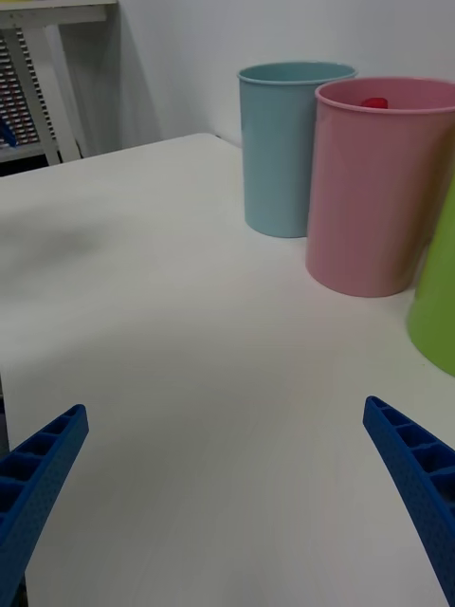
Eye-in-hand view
> From where this photo was taken, how far away is the blue bin? Give it in metres. Number only.
0.498
> Is it the spot at pixel [250, 534] or the spot at pixel [22, 527] that's closer to the camera?
spot at pixel [22, 527]
